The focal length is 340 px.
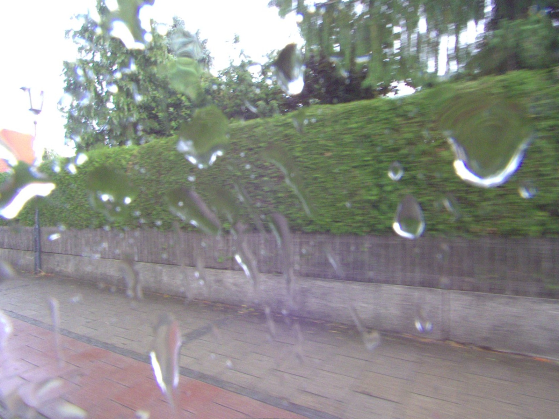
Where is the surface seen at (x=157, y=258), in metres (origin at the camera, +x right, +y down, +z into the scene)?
(-2.07, 0.80, 5.75)

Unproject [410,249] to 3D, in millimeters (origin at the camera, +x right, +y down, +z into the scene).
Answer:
(1397, 411, 3710)

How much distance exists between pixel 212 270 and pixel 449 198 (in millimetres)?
3272

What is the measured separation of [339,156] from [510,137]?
1630 millimetres

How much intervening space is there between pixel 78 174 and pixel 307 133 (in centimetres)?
518

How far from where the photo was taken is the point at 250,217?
4717 mm

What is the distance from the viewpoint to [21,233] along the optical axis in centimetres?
848

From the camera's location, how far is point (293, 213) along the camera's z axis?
14.3 ft

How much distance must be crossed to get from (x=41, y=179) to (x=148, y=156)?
388cm

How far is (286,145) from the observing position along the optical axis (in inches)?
173

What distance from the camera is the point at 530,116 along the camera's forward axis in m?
3.15

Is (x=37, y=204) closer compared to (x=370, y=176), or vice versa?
(x=370, y=176)

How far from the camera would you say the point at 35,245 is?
8.06 meters

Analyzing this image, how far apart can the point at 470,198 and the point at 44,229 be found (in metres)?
8.58

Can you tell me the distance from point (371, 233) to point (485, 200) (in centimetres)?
114

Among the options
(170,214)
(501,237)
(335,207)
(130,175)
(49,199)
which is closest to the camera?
(501,237)

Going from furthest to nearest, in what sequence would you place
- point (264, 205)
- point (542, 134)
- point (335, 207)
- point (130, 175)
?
1. point (130, 175)
2. point (264, 205)
3. point (335, 207)
4. point (542, 134)

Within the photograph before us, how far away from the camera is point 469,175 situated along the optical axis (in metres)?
3.37

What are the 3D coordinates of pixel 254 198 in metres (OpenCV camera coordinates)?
(-0.34, -0.15, 4.63)

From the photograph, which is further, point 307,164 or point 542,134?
point 307,164

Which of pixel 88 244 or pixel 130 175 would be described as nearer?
pixel 130 175

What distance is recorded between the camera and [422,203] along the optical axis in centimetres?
363

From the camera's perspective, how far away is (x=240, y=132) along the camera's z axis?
4.81 meters
